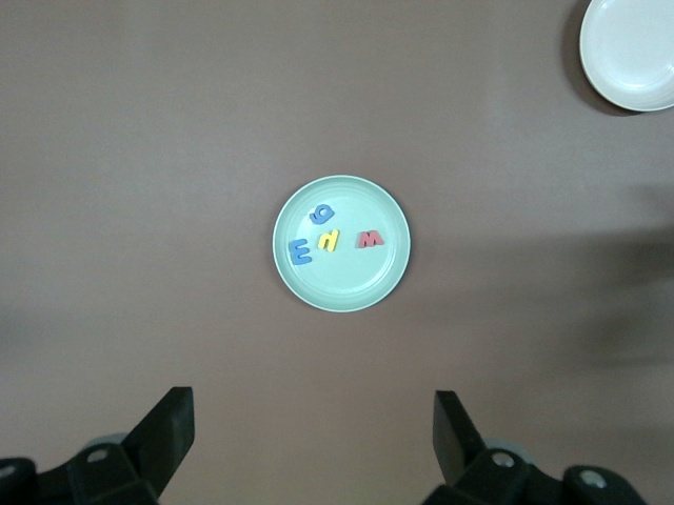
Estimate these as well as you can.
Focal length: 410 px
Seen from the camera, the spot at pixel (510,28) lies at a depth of 59 cm.
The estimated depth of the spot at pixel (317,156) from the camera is 61 cm.
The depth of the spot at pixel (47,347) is 64 cm.
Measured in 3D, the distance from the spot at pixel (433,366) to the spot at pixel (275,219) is 34 cm.
